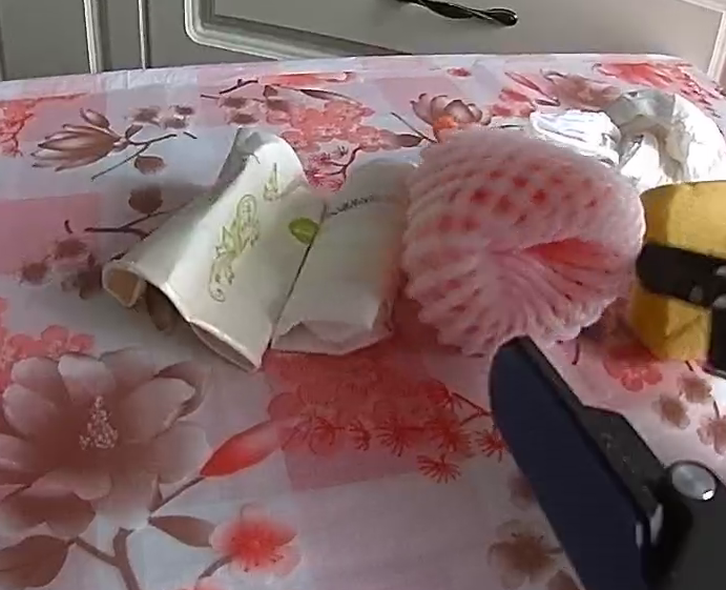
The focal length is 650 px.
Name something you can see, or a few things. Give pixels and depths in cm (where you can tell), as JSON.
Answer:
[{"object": "sponge", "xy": [685, 211], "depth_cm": 23.1}, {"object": "net", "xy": [517, 243]}, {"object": "flattened paper cup", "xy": [228, 253], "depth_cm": 22.1}]

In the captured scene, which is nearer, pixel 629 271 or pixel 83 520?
pixel 83 520

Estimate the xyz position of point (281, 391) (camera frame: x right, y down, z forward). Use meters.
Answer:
(-0.027, 0.033, 0.219)

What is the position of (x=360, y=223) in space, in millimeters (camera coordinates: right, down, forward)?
(-1, -28, 256)

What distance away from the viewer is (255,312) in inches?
8.88

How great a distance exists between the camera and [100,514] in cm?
17.4

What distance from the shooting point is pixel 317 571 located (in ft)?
0.571

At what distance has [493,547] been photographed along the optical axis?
186mm

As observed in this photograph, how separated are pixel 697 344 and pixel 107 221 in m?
0.258

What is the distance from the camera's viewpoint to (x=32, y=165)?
11.73 inches

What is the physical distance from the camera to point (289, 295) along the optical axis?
0.236 meters

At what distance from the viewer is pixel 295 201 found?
26.1 centimetres

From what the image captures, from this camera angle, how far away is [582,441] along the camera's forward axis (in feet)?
0.308

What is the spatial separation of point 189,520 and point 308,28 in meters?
0.597

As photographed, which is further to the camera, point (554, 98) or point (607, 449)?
point (554, 98)

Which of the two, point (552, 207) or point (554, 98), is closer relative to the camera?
point (552, 207)

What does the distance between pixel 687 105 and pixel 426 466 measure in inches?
8.43

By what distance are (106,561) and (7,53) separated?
92.0 cm
